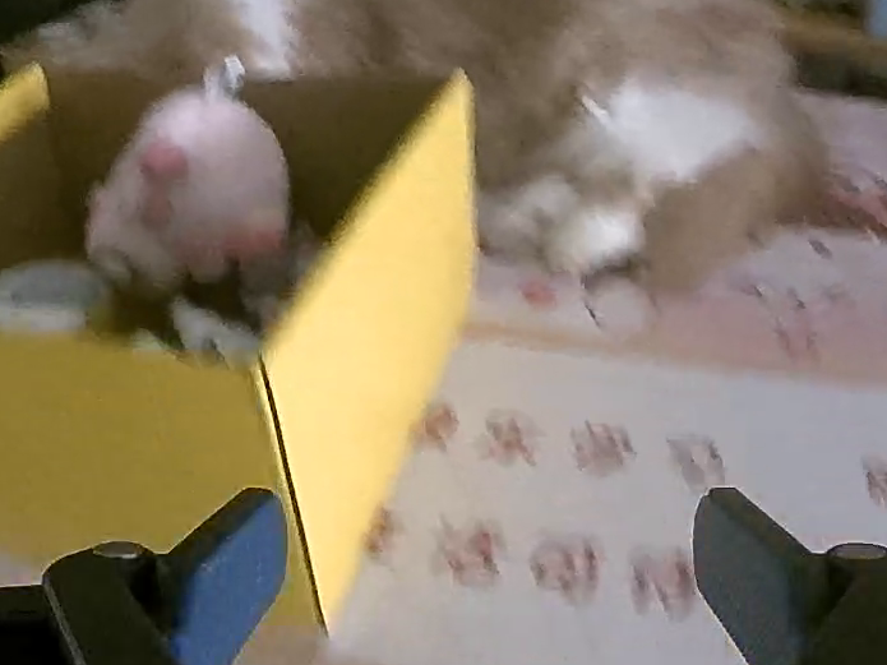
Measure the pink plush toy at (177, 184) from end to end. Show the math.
Actual size: about 8.4 cm
Endpoints: (147, 112), (217, 280)
Size in the image = sqrt((217 - 147)^2 + (280 - 112)^2) = 182 px
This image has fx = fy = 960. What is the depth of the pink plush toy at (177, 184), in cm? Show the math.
Depth = focal length * actual size / size in the image = 960 * 8.4 / 182 = 44.3 cm
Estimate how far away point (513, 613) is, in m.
0.319
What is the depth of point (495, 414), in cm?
40.8
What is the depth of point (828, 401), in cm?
40.8
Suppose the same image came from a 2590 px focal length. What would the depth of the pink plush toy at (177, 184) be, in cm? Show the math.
Depth = focal length * actual size / size in the image = 2590 * 8.4 / 182 = 119.5 cm
